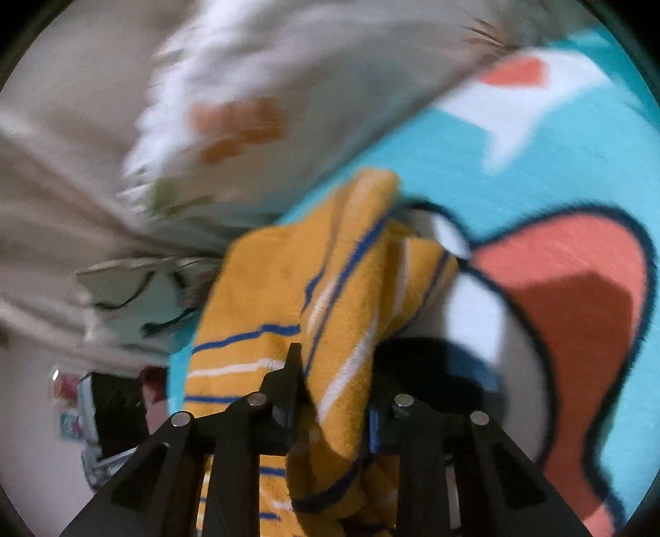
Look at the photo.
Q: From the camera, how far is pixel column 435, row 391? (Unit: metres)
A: Pixel column 435, row 391 sits about 0.124 metres away.
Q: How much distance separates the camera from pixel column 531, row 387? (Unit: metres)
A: Roughly 0.084 metres.
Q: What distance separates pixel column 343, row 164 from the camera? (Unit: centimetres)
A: Pixel column 343, row 164 sits about 22.7 centimetres away.
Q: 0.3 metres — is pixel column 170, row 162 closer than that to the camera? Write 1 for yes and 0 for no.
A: 1
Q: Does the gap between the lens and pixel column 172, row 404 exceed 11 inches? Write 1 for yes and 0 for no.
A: 1
